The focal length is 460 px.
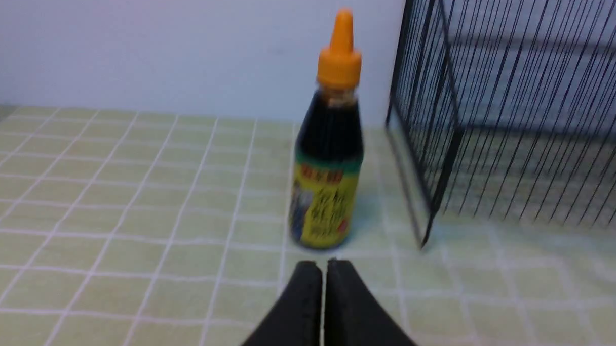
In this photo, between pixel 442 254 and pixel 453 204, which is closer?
pixel 442 254

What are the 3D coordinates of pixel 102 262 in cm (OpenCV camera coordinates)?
(-15.8, 7.0, 35.6)

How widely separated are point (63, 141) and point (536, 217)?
0.503 m

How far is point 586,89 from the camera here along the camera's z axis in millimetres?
577

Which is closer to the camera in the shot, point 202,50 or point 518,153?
point 202,50

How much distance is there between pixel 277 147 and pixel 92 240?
22.5 centimetres

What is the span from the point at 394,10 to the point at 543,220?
0.276m

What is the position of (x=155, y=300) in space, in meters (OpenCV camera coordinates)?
(-0.109, 0.092, 0.330)

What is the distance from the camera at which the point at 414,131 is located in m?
0.492

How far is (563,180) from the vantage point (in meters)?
0.528

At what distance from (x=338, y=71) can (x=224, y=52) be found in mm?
262

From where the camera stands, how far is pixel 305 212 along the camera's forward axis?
371 mm

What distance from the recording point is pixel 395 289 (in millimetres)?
364

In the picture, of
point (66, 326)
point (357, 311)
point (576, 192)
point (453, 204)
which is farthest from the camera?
point (576, 192)

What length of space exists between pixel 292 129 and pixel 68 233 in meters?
0.281

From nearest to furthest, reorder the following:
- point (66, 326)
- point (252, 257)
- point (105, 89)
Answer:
point (66, 326), point (252, 257), point (105, 89)

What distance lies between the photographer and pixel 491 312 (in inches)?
13.98

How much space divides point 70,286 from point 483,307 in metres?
0.311

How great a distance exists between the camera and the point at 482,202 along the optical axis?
475 mm

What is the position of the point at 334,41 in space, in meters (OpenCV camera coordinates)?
(0.018, -0.090, 0.315)

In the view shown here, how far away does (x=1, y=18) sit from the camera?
1.674 ft

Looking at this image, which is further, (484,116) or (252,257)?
(484,116)

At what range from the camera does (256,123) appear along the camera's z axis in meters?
0.575
